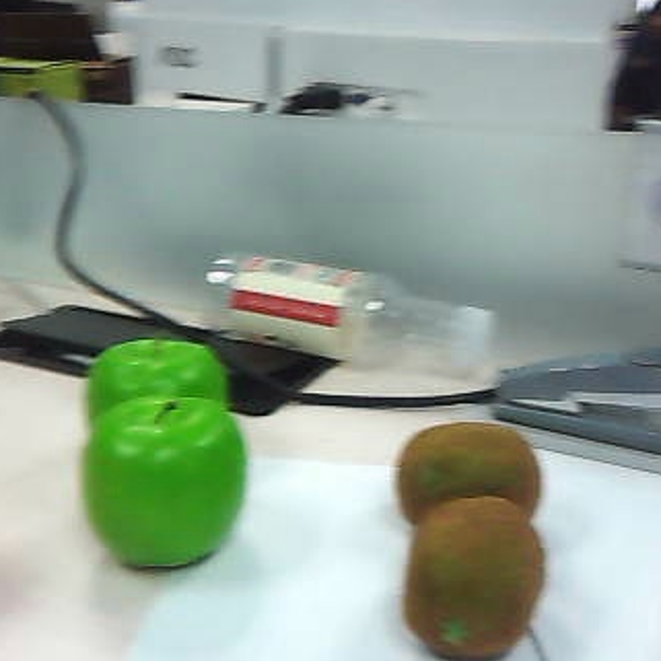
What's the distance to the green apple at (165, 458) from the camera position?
From the viewpoint of this photo, the green apple at (165, 458) is 41cm away.
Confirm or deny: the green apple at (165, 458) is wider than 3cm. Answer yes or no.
yes
